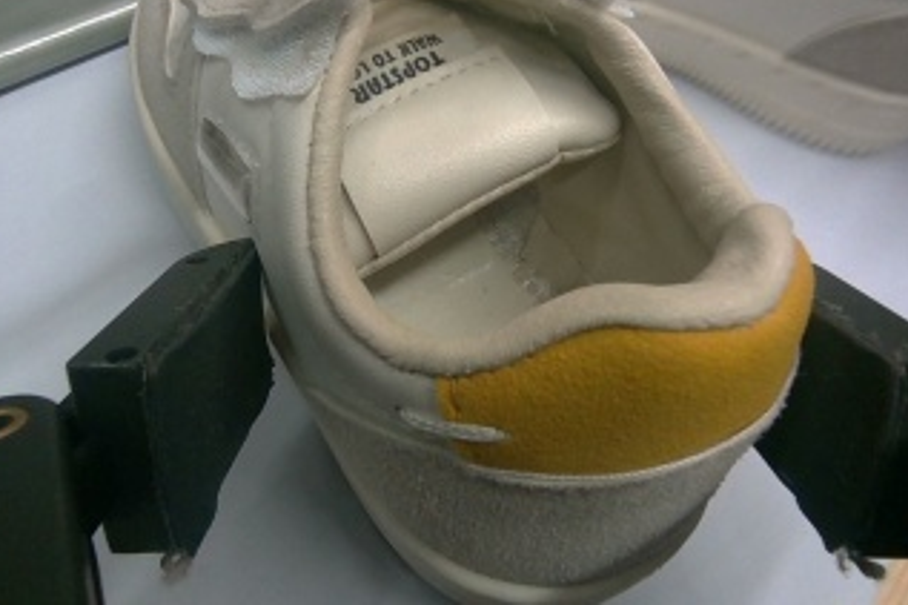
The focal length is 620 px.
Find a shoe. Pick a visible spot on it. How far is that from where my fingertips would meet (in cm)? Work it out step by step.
Where the fingertips would meet: pixel (485, 302), depth ~ 11.4 cm
Shoe: pixel (416, 121), depth ~ 9.2 cm
Ahead = object depth - fingertip depth = 9.2 - 11.4 = -2.2 cm
Right of the fingertips ~ -1.2 cm
Down from the fingertips ~ -2.8 cm
Straight-line distance = sqrt(ahead**2 + right**2 + down**2) = sqrt((-2.2)**2 + (-1.2)**2 + (-2.8)**2) = 3.8 cm
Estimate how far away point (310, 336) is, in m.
0.075
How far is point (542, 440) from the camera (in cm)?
6.4
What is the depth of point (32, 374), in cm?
11.3
